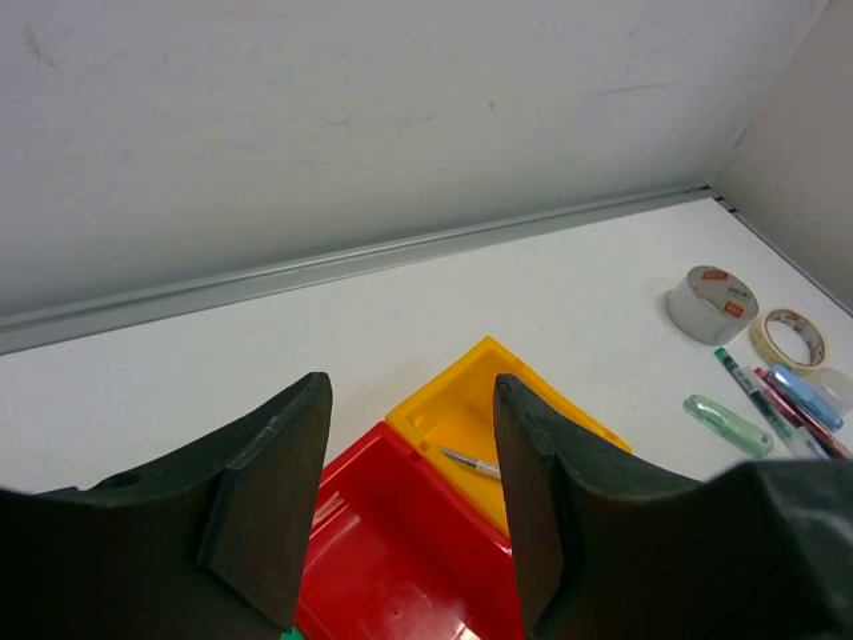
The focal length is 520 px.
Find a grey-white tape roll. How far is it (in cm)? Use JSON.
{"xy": [700, 299], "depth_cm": 56.1}
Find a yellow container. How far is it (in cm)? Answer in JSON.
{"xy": [448, 414], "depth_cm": 44.8}
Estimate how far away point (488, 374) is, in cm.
42.8
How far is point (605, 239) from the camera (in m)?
0.668
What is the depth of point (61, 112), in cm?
37.6
